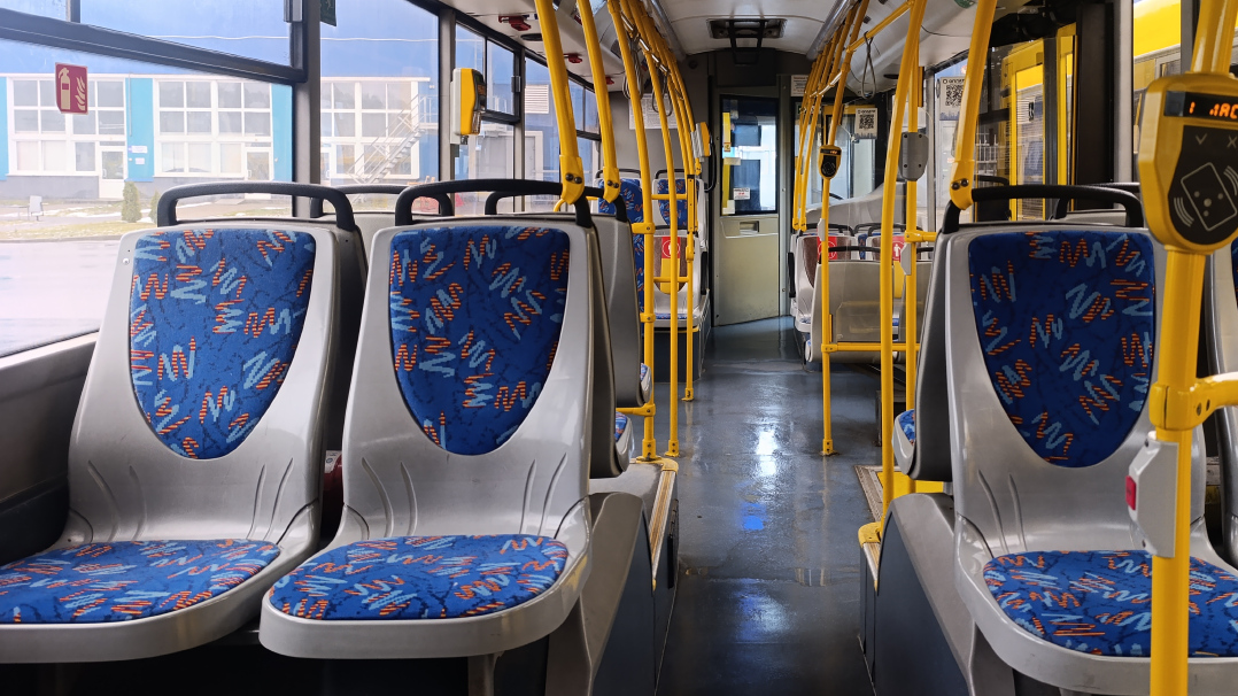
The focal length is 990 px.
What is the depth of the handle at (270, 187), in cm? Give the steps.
Endpoints: (159, 201), (351, 206)
True size ≈ 35.7 cm
Apparent size = √((351 - 159)² + (206 - 201)²) = 192 px
Distance = focal length × true size / apparent size = 990 × 35.7 / 192 = 184.1 cm
